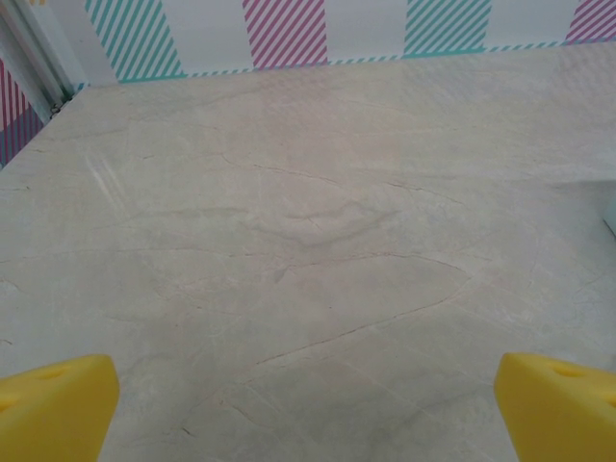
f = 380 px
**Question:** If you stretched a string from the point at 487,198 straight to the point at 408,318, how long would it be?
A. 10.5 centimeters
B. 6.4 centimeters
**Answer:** A.

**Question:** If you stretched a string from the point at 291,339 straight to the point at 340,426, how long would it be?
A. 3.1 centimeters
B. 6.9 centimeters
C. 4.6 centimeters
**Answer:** C.

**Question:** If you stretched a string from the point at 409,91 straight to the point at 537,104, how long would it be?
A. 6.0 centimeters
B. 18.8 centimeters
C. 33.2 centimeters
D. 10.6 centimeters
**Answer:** D.

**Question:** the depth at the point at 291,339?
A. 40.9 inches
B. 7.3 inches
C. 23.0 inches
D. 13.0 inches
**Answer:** B.

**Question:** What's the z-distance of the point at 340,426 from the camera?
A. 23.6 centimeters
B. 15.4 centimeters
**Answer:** B.

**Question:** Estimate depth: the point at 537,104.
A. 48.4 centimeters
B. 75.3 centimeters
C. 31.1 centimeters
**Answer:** C.

